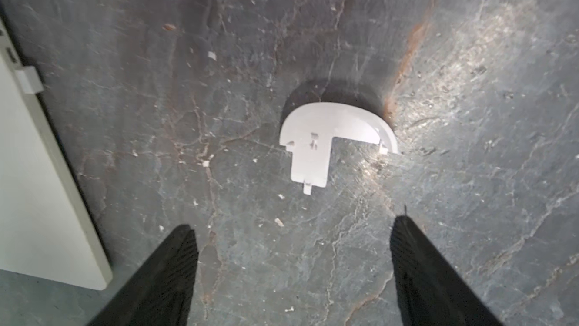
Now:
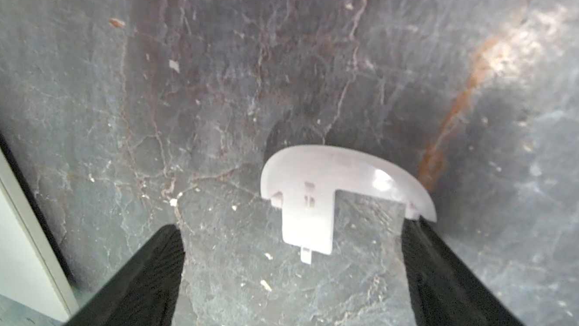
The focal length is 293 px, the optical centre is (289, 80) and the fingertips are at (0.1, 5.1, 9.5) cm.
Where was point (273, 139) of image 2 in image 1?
[284, 103]
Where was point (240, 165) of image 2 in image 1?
[260, 125]
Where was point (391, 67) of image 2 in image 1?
[361, 45]
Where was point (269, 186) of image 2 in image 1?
[284, 138]
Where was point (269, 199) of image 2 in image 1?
[284, 147]
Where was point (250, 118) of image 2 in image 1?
[268, 89]
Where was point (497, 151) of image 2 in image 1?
[428, 94]
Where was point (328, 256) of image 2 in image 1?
[324, 188]
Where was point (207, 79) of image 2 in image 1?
[237, 63]
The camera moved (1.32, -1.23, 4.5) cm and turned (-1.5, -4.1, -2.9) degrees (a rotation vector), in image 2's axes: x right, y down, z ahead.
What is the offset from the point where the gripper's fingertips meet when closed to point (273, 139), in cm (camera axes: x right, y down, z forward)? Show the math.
Match in image 1: (284, 103)
Lens distortion: small
Without the rotation = (284, 103) rotated by (1.5, 4.1, 2.9) degrees = (304, 96)
Parallax in y = 96 - 139 = -43 px
Pixels from centre = 96 - 80 = 16 px
Depth = (focal length * move down - pixels from centre * move ahead) / parallax = (293 * (-1.23) - 16 * 4.5) / (-43) = (-360.39 - 72) / (-43) = -432.39 / (-43) = 10.1 cm
Right of the camera = (x - centre x) * depth / focal length = (273 - 289) * 10.1 / 293 = -0.6 cm
Down from the camera = (y - centre y) * depth / focal length = (139 - 80) * 10.1 / 293 = 2.0 cm
From the fingertips = (right, down, depth) - fingertips = (-0.6, 2.0, 10.1) - (0.1, 5.1, 9.5) = (-0.7, -3.1, 0.6) cm
Would the fingertips close on that exact spot? no
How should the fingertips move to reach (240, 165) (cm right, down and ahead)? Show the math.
Match in image 1: (260, 125)
Lens distortion: small
Without the rotation = (260, 125) rotated by (1.5, 4.1, 2.9) degrees = (279, 116)
Parallax in y = 116 - 165 = -49 px
Pixels from centre = 116 - 80 = 36 px
Depth = (focal length * move down - pixels from centre * move ahead) / parallax = (293 * (-1.23) - 36 * 4.5) / (-49) = (-360.39 - 162) / (-49) = -522.39 / (-49) = 10.7 cm
Right of the camera: about -1.8 cm
Down from the camera: about 2.9 cm
From the fingertips = (right, down, depth) - fingertips = (-1.8, 2.9, 10.7) - (0.1, 5.1, 9.5) = (-1.9, -2.2, 1.2) cm
Would the fingertips close on that exact spot? no
